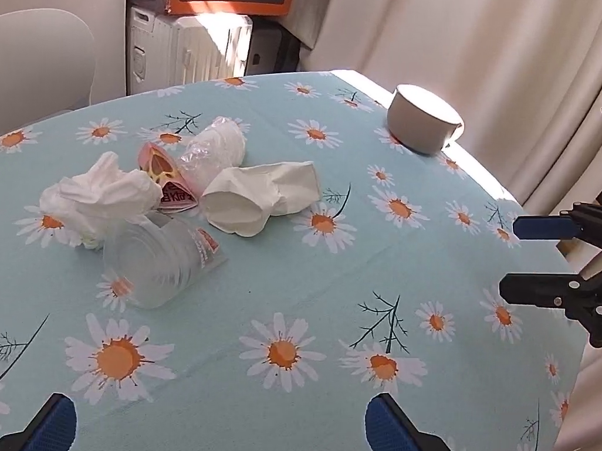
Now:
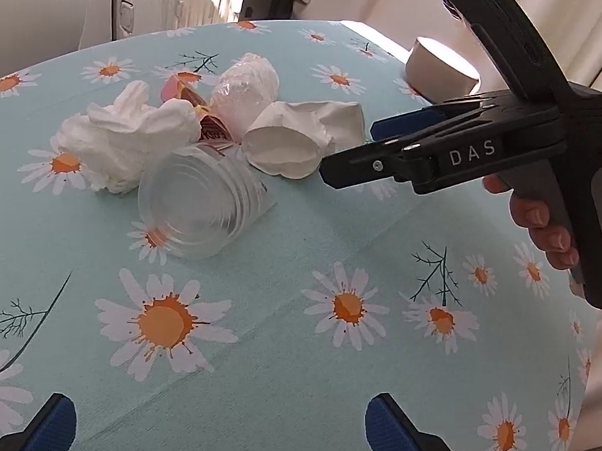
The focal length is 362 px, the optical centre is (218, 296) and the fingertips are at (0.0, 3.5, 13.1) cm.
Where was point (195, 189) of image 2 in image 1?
[144, 252]
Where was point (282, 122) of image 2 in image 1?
[229, 187]
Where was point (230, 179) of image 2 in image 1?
[170, 245]
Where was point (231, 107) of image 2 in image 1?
[192, 172]
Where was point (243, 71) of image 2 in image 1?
[206, 138]
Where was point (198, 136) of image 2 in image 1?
[157, 201]
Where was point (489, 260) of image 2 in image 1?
[448, 307]
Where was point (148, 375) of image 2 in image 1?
[100, 400]
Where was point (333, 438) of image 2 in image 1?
out of view
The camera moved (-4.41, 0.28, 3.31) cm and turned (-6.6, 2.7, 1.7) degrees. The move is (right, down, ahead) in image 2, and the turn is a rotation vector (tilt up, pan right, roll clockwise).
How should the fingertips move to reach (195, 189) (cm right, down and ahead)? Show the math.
In image 1: (144, 252)
Lens distortion: small
Corrected for the turn = (144, 252) rotated by (6.6, -2.7, -1.7) degrees = (122, 211)
Disparity in x = 122 - 195 = -73 px
Pixels from centre = 122 - 218 = -96 px
Depth = (focal length * move right - pixels from centre * move ahead) / disparity = (362 * (-4.41) - (-96) * 3.31) / (-73) = (-1596.42 - (-317.76)) / (-73) = -1278.66 / (-73) = 17.5 cm
Right of the camera = (x - centre x) * depth / focal length = (195 - 218) * 17.5 / 362 = -1.1 cm
Down from the camera = (y - centre y) * depth / focal length = (189 - 296) * 17.5 / 362 = -5.2 cm
From the fingertips = (right, down, depth) - fingertips = (-1.1, -5.2, 17.5) - (0.0, 3.5, 13.1) = (-1.1, -8.7, 4.4) cm
Between the fingers? no
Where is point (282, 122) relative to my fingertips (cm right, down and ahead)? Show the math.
In image 1: (229, 187)
Lens distortion: too large to triangulate
Estimated depth: about 19.7 cm
Right of the camera: about 3.8 cm
Down from the camera: about -10.4 cm
From the fingertips = (right, down, depth) - fingertips = (3.8, -10.4, 19.7) - (0.0, 3.5, 13.1) = (3.8, -13.9, 6.6) cm
Between the fingers? no
